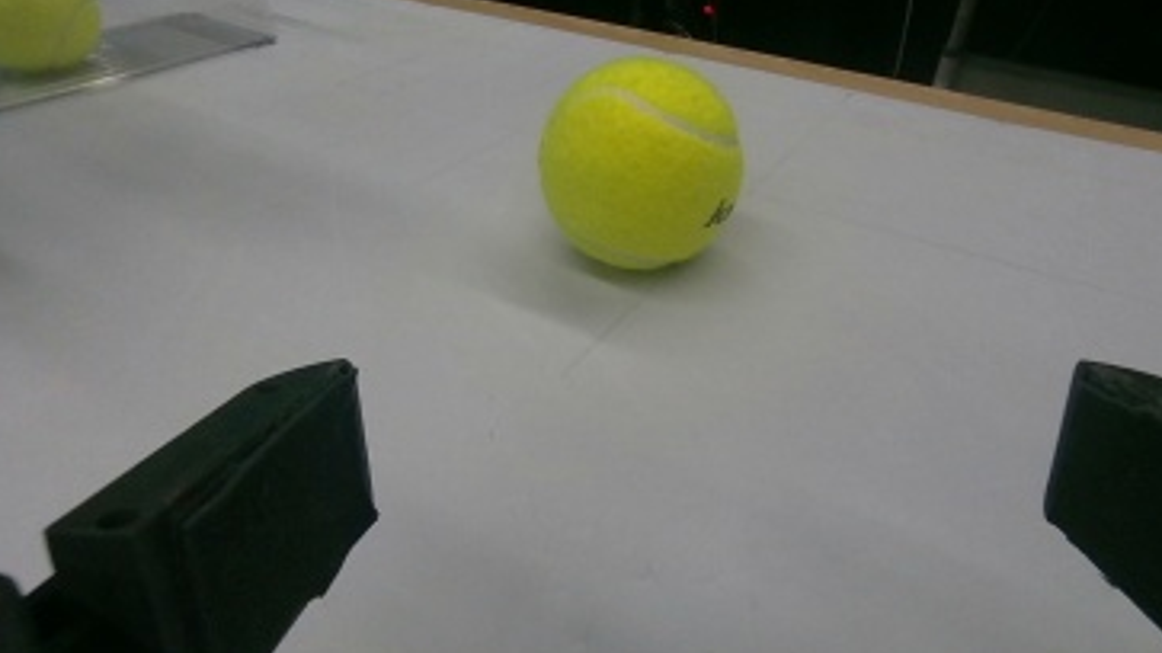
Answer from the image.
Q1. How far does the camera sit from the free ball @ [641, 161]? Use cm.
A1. 19.9 cm

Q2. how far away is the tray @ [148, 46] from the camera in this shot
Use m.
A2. 0.374 m

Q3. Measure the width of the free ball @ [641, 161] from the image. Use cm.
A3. 6.3 cm

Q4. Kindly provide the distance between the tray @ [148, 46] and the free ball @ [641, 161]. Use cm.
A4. 34.1 cm

